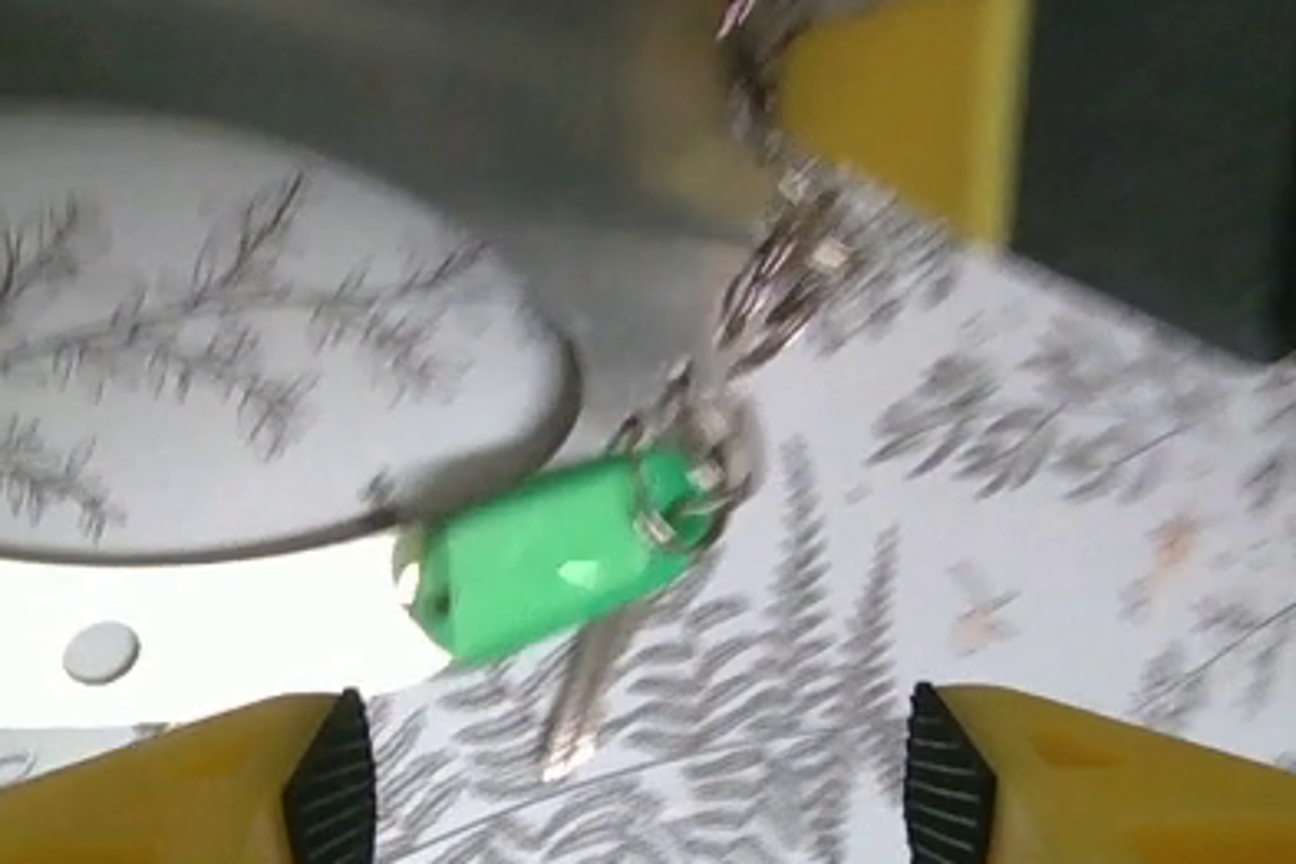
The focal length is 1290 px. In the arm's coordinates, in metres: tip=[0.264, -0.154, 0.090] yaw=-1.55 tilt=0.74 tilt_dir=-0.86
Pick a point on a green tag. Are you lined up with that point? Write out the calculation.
Green tag: pixel (552, 555)
Going straight down, the gripper lands at: (264, 554)
Offset right in the picture ≈ 0.037 m
Offset up in the picture ≈ -0.005 m
Picture right, in the arm's axes = (cos(yaw), sin(yaw)) = (cos(-1.55), sin(-1.55)) = (0.021, -1.000)
Picture up, in the arm's axes = (-sin(yaw), cos(yaw)) = (1.000, 0.021)
Move = offset right × picture right + offset up × picture up = 0.037 × (0.021, -1.000) + (-0.005) × (1.000, 0.021) = (-0.004, -0.037) m
New position = tip + move = (0.264, -0.154) + (-0.004, -0.037) = (0.260, -0.191) m
Length of the move = √((-0.004)² + (-0.037)²) = 0.037 m
Lined up (within 0.02 m)? 0.037 ≥ 0.02, so no
